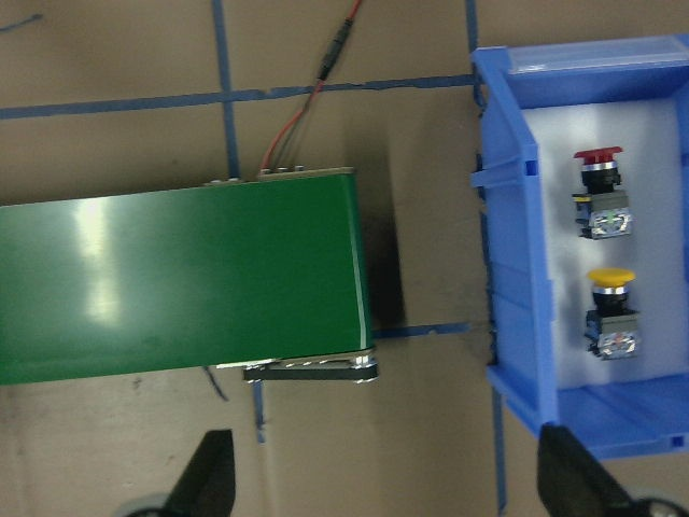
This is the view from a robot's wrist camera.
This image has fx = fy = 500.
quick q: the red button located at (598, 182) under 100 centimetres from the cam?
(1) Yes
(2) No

1

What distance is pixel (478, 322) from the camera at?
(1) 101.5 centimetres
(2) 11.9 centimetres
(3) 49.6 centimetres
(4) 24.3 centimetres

3

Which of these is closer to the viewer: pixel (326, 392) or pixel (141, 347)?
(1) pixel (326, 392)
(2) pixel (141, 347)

2

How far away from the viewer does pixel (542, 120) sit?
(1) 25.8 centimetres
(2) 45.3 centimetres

2

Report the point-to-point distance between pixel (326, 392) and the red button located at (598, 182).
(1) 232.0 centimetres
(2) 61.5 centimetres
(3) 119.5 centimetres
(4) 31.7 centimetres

4

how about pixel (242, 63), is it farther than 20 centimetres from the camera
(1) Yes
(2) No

1

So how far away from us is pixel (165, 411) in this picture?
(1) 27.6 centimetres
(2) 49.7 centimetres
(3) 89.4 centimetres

2

